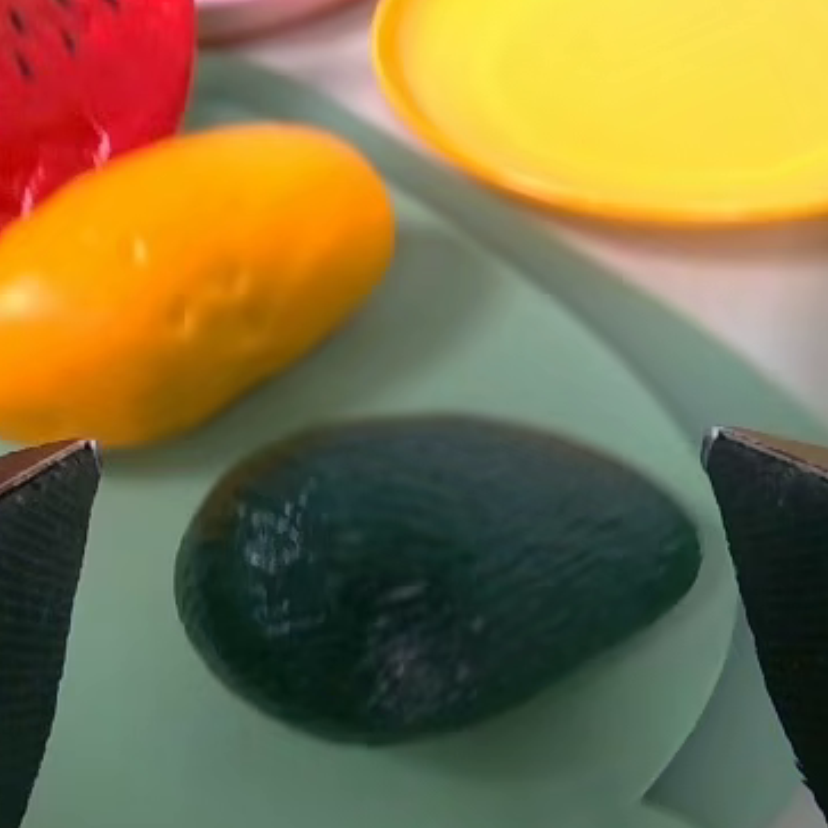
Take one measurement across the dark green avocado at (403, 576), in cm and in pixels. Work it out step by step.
Physical size ~ 8.8 cm
Opposite edges: (181, 614), (694, 528)
Size in the image = sqrt((694 - 181)**2 + (614 - 528)**2) = 520 px
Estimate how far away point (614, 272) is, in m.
0.230
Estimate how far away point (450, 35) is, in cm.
30.7
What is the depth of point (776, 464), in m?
0.087
